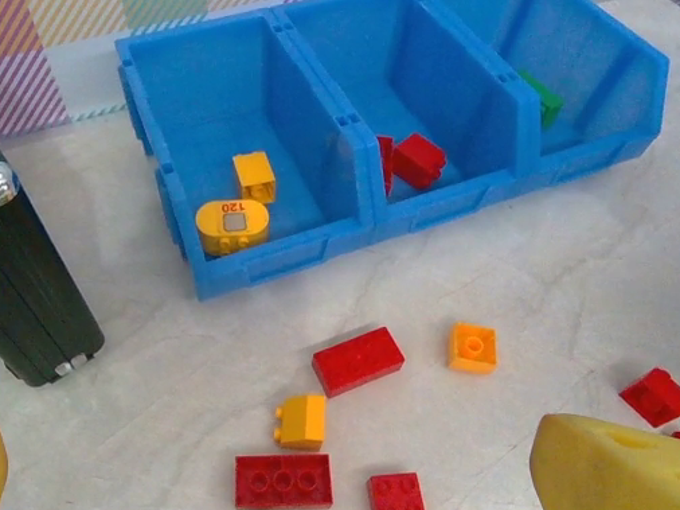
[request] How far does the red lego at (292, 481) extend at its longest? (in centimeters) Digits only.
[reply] 6.3
